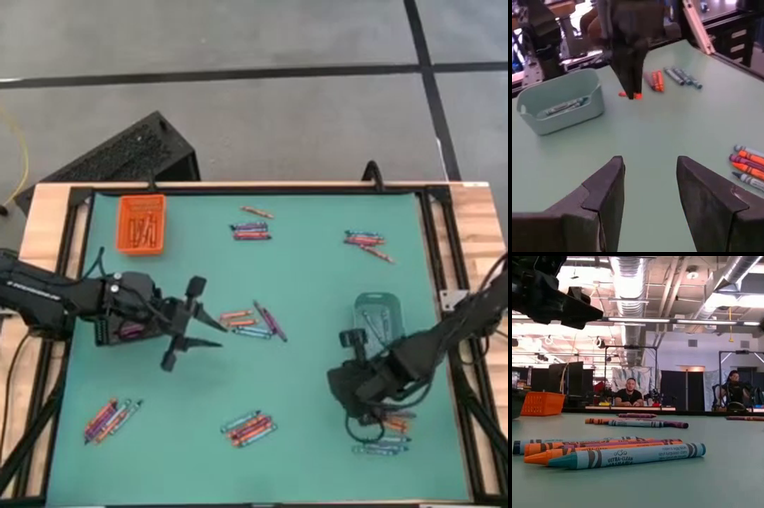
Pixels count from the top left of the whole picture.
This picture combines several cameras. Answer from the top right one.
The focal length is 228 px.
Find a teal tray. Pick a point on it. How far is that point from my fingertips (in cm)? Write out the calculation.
Where the fingertips would meet: pixel (650, 168), depth: about 11.0 cm
Teal tray: pixel (561, 101), depth: about 48.5 cm
Ahead = object depth - fingertip depth = 48.5 - 11.0 = 37.5 cm
Right of the fingertips: about -15.6 cm
Down from the fingertips: about -7.6 cm
Total distance = sqrt(ahead^2 + right^2 + down^2) = sqrt(37.5^2 + (-15.6)^2 + (-7.6)^2) = 41.3 cm
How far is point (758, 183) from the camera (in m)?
0.254
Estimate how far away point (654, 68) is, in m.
0.547
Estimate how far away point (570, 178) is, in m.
0.327
